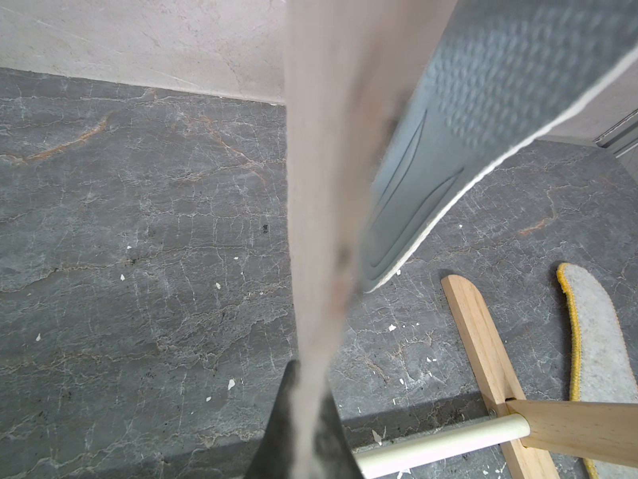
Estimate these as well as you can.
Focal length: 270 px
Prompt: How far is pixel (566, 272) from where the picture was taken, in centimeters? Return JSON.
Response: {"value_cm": 30.7}

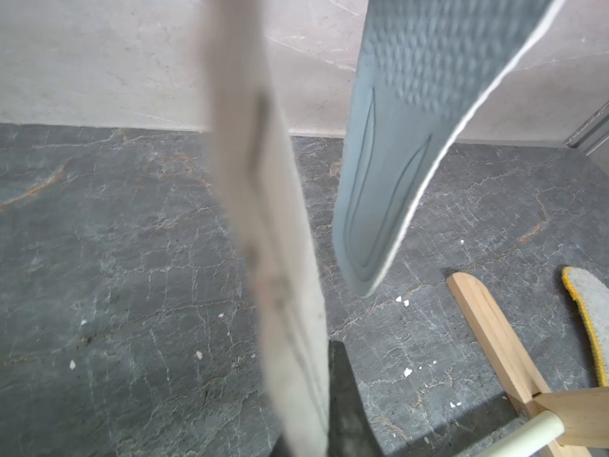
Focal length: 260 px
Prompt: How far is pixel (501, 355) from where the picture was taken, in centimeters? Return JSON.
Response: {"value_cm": 19.4}

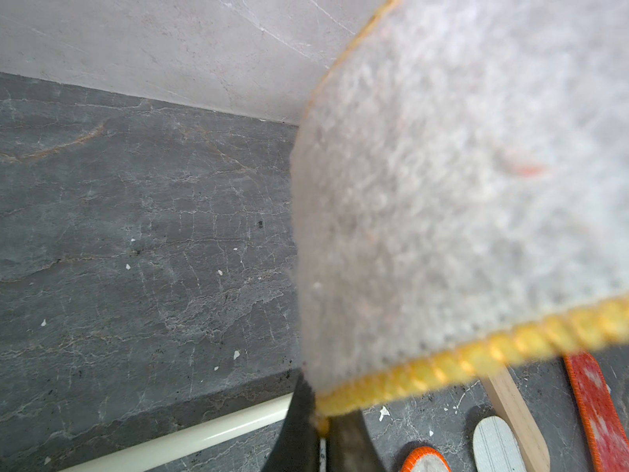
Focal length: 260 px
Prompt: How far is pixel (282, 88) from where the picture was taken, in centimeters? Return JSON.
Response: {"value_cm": 37.8}

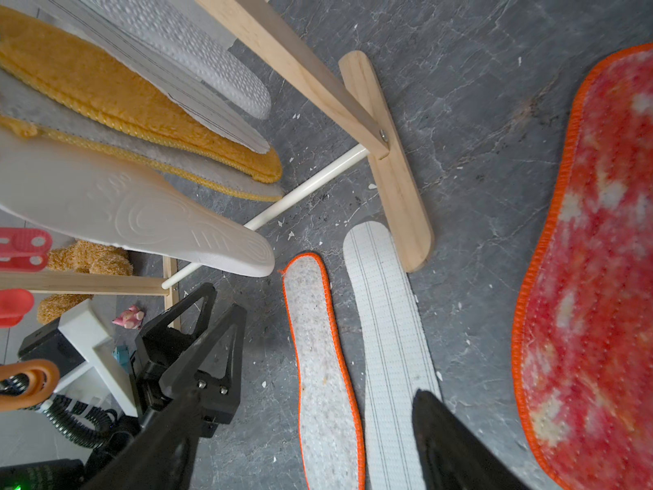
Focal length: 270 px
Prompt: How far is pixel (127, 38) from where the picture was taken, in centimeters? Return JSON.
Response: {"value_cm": 20.6}

